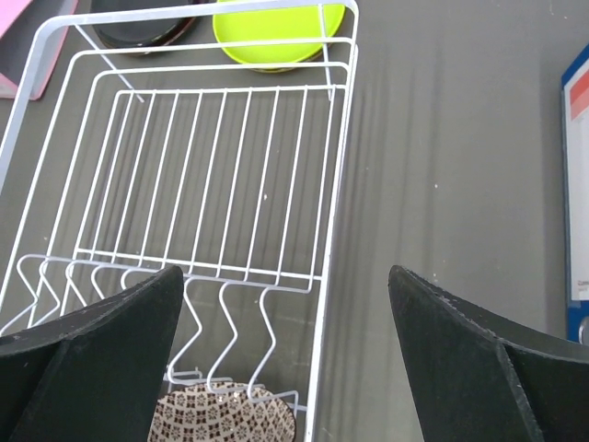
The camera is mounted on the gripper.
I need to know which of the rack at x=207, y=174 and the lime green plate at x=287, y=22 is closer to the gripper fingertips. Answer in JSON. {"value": "rack"}
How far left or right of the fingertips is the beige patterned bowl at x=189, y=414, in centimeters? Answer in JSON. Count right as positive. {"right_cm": -8.4}
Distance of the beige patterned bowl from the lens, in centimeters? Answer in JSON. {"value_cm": 29.9}
